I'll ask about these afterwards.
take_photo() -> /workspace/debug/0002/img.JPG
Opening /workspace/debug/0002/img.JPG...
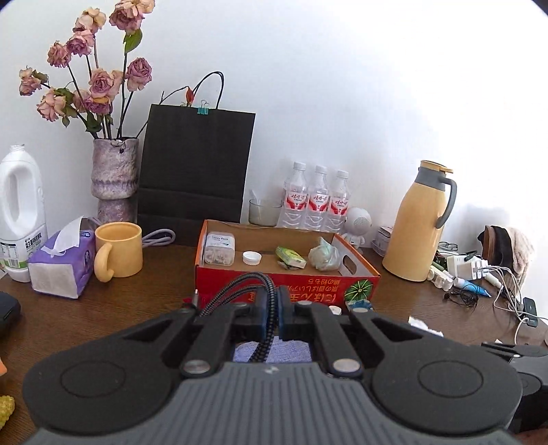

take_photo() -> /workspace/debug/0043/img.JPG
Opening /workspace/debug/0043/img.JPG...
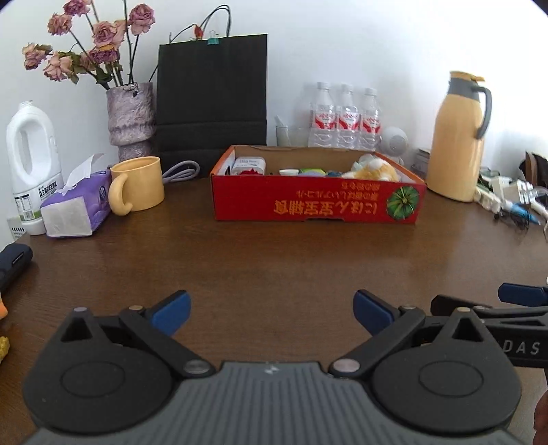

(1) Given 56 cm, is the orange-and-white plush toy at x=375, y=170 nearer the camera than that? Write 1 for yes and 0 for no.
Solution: 1
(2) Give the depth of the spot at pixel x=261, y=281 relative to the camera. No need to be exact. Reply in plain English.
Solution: Measured from the camera, the spot at pixel x=261, y=281 is 26 cm away.
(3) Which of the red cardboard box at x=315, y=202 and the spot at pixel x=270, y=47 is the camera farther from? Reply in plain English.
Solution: When the red cardboard box at x=315, y=202 and the spot at pixel x=270, y=47 are compared by camera distance, the farther is the spot at pixel x=270, y=47.
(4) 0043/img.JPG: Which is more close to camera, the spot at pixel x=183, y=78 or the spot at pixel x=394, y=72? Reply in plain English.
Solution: Out of the spot at pixel x=183, y=78 and the spot at pixel x=394, y=72, closest to the camera is the spot at pixel x=183, y=78.
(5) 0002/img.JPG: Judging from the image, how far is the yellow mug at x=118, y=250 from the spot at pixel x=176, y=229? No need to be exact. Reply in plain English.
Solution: distance from the yellow mug at x=118, y=250 to the spot at pixel x=176, y=229 is roughly 20 cm
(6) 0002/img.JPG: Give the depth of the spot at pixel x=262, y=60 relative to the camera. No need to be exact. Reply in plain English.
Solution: In camera coordinates, the spot at pixel x=262, y=60 has a depth of 58 cm.
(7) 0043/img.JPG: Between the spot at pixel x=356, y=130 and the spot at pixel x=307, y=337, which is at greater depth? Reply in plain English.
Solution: Depth comparison of the spot at pixel x=356, y=130 and the spot at pixel x=307, y=337: the farther is the spot at pixel x=356, y=130.
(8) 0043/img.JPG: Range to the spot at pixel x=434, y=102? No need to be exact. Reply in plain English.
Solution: The image puts the spot at pixel x=434, y=102 at a depth of 59 cm.
